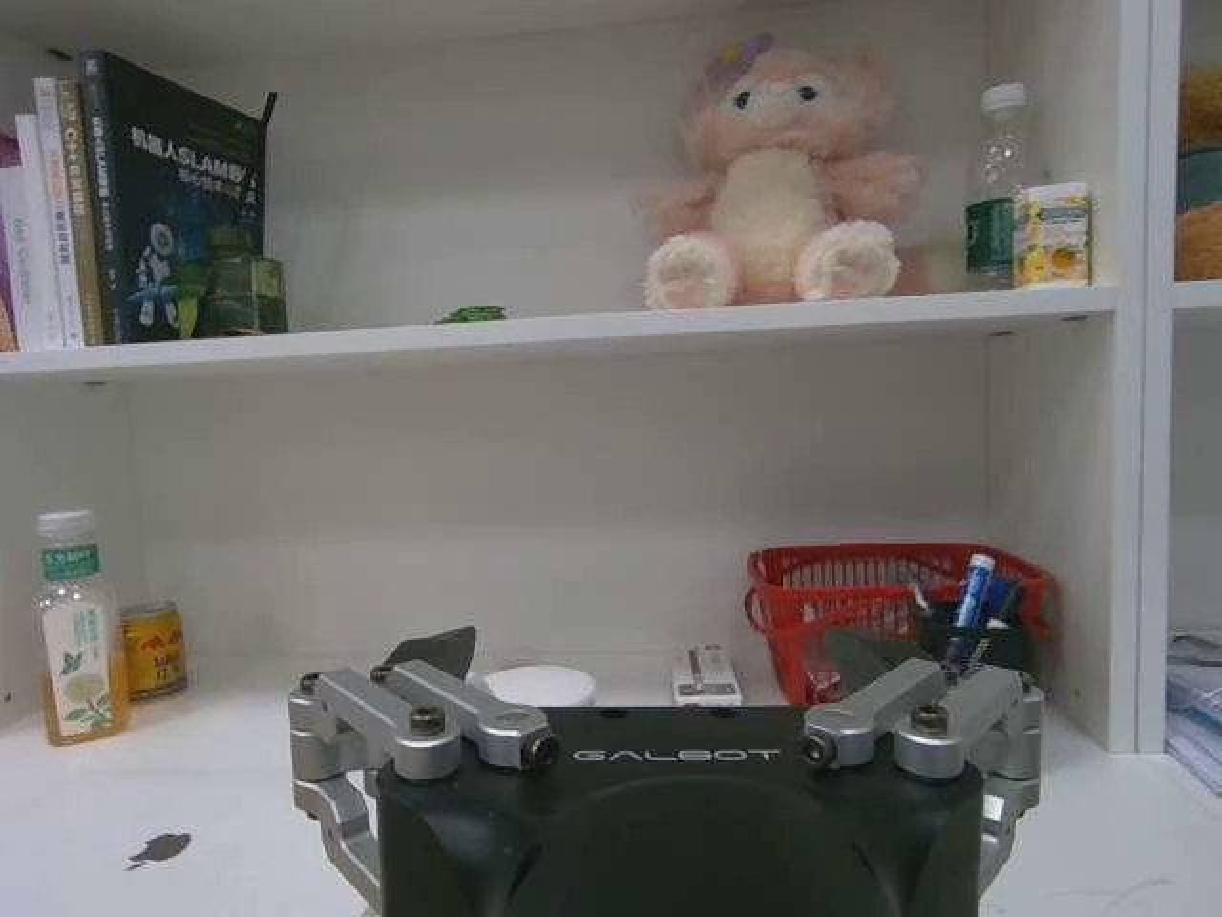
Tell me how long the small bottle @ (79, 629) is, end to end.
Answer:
Approximately 0.203 m.
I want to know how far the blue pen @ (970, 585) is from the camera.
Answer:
About 0.584 m from the camera.
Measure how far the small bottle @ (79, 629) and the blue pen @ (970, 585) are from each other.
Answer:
About 0.755 m.
